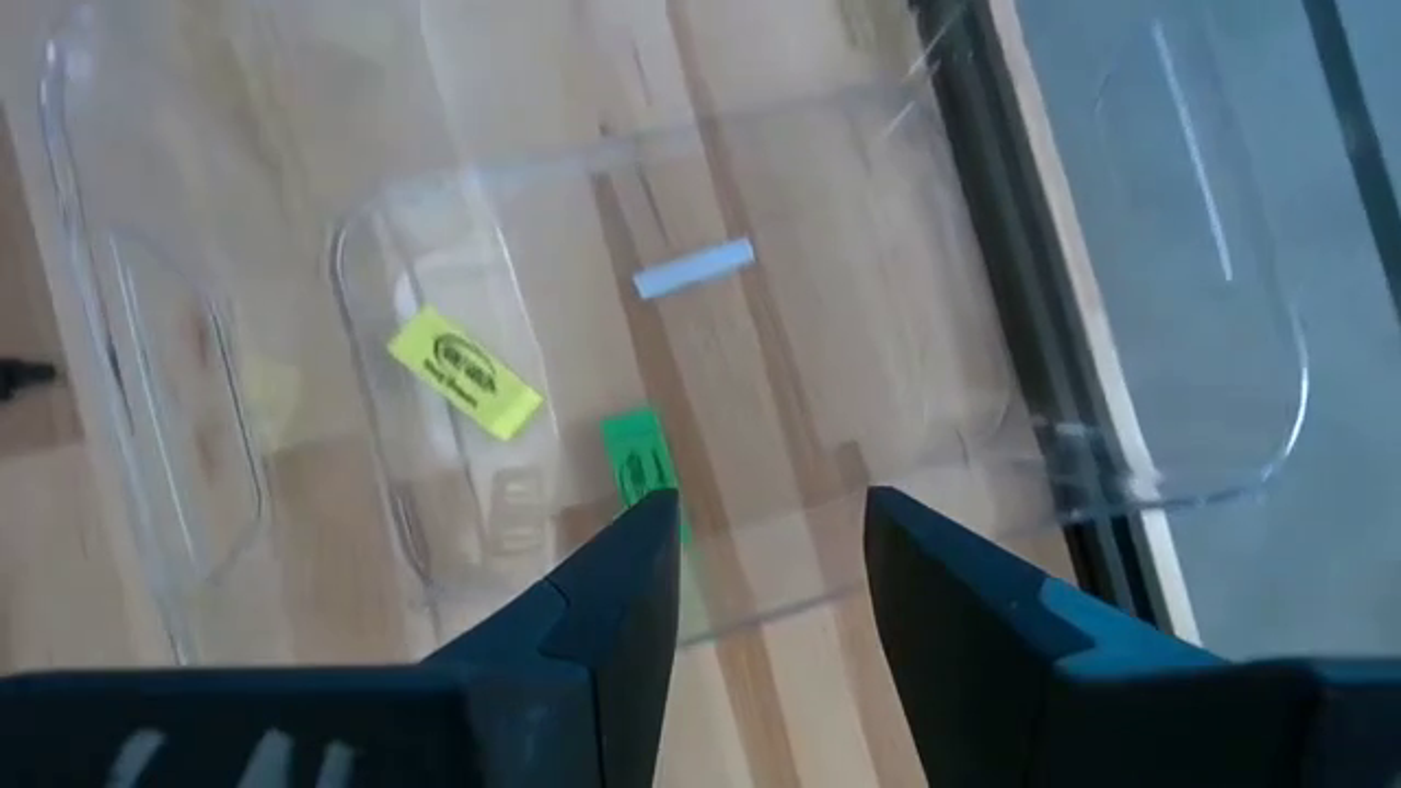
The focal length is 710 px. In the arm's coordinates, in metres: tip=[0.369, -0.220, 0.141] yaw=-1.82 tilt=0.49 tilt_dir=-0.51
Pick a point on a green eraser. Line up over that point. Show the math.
Green eraser: pixel (638, 462)
Going straight down, the gripper lands at: (688, 494)
Error right in the image: about -0.018 m
Error up in the image: about 0.011 m
Image right, in the arm's axes = (cos(yaw), sin(yaw)) = (cos(-1.82), sin(-1.82)) = (-0.247, -0.969)
Image up, in the arm's axes = (-sin(yaw), cos(yaw)) = (0.969, -0.247)
Move = error right * image right + error up * image up = -0.018 * (-0.247, -0.969) + 0.011 * (0.969, -0.247) = (0.015, 0.015) m
Goal = tip + move = (0.369, -0.220) + (0.015, 0.015) = (0.384, -0.205) m
Distance to move = sqrt(0.015^2 + 0.015^2) = 0.021 m
Lined up to begin with (within 0.02 m)? 0.021 >= 0.02, so no
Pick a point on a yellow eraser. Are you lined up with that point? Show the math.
Yellow eraser: pixel (467, 366)
Going straight down, the gripper lands at: (688, 494)
Error right in the image: about -0.076 m
Error up in the image: about 0.043 m
Image right, in the arm's axes = (cos(yaw), sin(yaw)) = (cos(-1.82), sin(-1.82)) = (-0.247, -0.969)
Image up, in the arm's axes = (-sin(yaw), cos(yaw)) = (0.969, -0.247)
Move = error right * image right + error up * image up = -0.076 * (-0.247, -0.969) + 0.043 * (0.969, -0.247) = (0.060, 0.063) m
Goal = tip + move = (0.369, -0.220) + (0.060, 0.063) = (0.429, -0.157) m
Distance to move = sqrt(0.060^2 + 0.063^2) = 0.087 m
Lined up (within 0.02 m)? 0.087 >= 0.02, so no
